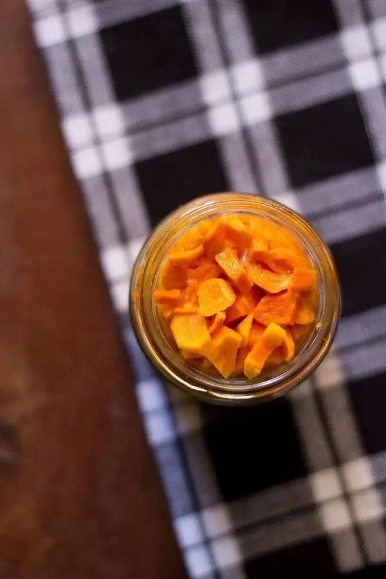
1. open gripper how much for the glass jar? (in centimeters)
7
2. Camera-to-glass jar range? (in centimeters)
32
